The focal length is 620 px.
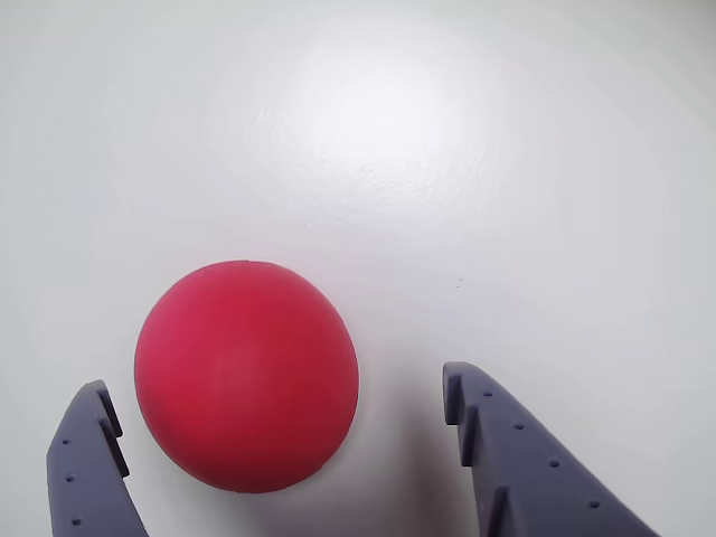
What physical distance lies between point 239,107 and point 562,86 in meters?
0.11

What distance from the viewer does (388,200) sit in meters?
0.20

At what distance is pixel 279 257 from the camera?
19.3 centimetres

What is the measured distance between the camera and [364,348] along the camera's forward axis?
0.20m

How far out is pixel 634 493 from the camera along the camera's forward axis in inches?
7.70

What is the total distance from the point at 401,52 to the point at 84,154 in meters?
0.12

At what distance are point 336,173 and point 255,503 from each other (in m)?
0.12

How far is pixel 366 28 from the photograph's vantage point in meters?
0.20

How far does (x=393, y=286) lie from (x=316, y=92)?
69 mm

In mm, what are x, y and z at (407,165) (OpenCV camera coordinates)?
(2, -32, 196)

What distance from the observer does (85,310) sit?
0.19m

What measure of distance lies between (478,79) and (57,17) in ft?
0.57

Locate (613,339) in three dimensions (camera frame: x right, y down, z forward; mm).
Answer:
(71, 25, 196)

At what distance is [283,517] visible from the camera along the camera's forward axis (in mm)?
193

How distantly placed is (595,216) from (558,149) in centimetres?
2.6

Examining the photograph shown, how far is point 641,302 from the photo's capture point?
19.7 centimetres

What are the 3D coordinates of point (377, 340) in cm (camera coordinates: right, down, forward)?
(-0.8, 2.4, 19.5)

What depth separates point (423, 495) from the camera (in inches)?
7.64
